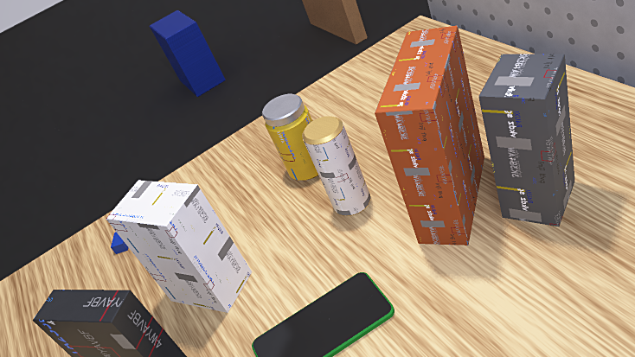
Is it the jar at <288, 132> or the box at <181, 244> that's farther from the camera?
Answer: Looks like the jar.
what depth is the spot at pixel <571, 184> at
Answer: Depth: 27.0 inches.
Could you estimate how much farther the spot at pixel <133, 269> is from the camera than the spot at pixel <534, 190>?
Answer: About 8.4 inches further away.
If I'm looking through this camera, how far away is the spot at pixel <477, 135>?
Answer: The camera is 29.1 inches from the spot at pixel <477, 135>.
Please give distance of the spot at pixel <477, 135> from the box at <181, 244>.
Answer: Approximately 15.1 inches.
